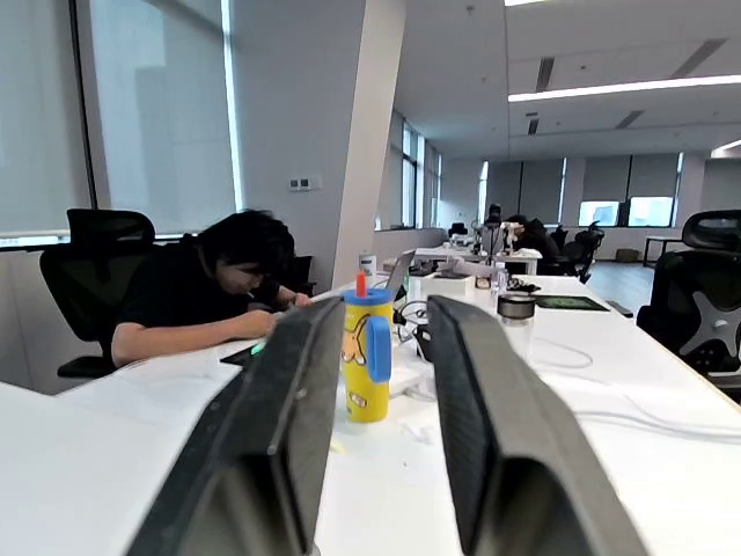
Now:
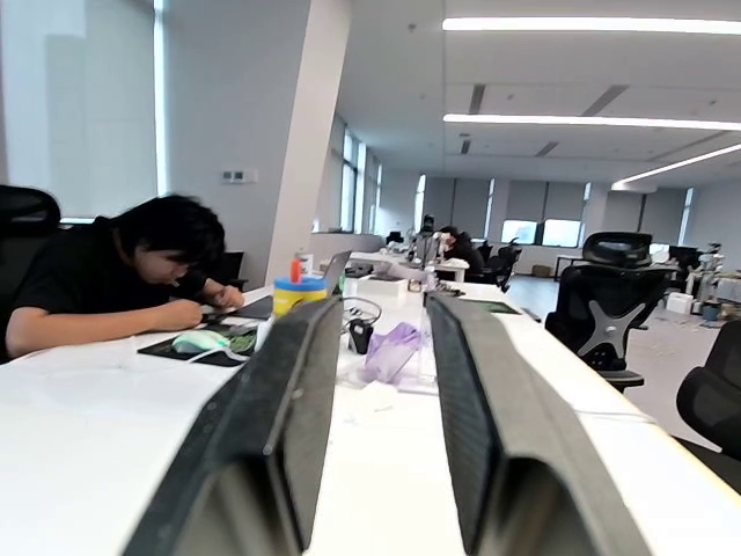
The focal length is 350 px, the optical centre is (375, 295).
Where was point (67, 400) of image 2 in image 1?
[163, 410]
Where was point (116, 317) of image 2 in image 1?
[202, 328]
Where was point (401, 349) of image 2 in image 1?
hidden
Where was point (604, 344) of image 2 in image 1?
[713, 341]
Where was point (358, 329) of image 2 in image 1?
[426, 335]
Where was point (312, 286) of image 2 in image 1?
[377, 299]
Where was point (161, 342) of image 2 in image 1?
[241, 351]
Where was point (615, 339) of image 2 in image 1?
[726, 335]
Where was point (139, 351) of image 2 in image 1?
[222, 360]
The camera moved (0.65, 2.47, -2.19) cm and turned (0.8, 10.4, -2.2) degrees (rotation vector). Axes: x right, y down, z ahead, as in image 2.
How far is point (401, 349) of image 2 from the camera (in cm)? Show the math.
Match in image 1: hidden, so can't triangulate
Estimated depth ≈ 65.3 cm
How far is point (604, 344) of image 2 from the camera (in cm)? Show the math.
Match in image 1: (713, 341)
Lens distortion: small
Without the rotation = (713, 341) rotated by (-0.8, -10.4, 2.2) degrees = (606, 349)
Disparity in y = 349 − 344 = 5 px, too small to triangulate
Estimated depth ≈ 154.6 cm
